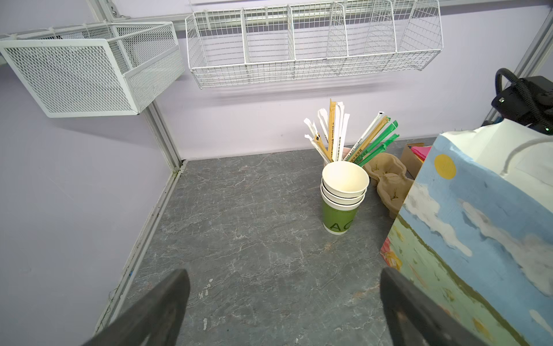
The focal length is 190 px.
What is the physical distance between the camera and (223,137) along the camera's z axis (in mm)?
699

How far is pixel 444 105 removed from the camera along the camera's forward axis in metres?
0.70

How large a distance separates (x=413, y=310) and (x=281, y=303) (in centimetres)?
34.1

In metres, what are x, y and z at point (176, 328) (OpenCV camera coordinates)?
(-0.046, 0.065, 0.086)

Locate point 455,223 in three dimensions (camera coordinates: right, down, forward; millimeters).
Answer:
(218, 61, 242)

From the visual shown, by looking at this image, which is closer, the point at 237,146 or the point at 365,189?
the point at 365,189

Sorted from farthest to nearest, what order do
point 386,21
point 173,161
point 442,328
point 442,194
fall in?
point 173,161, point 386,21, point 442,194, point 442,328

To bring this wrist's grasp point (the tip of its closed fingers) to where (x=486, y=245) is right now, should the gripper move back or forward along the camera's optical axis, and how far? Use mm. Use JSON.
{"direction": "forward", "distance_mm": 117}

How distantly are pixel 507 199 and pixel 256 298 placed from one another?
374 millimetres

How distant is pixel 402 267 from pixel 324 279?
0.14 metres

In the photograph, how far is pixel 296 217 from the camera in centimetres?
49.5

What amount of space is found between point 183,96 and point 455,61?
2.846ft

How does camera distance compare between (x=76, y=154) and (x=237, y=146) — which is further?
(x=237, y=146)

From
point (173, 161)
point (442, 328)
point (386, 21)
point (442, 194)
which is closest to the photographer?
point (442, 328)

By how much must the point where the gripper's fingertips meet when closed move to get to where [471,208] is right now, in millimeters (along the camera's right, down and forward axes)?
(217, -11, 125)

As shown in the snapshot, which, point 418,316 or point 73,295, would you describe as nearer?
point 418,316

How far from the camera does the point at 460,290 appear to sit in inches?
9.75

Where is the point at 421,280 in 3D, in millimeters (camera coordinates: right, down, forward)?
(228, 166, 313)

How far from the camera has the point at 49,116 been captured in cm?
31.0

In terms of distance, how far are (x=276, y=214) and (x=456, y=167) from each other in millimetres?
369

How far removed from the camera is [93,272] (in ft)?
1.29

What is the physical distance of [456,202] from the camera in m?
0.23

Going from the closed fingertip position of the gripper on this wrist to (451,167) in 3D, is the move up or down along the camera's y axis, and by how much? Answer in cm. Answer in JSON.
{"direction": "up", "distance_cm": 5.4}

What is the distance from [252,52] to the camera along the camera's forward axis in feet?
1.81

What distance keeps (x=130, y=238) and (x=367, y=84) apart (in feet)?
2.65

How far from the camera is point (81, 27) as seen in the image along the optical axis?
1.236 ft

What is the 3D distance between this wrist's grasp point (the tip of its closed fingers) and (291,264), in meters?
0.34
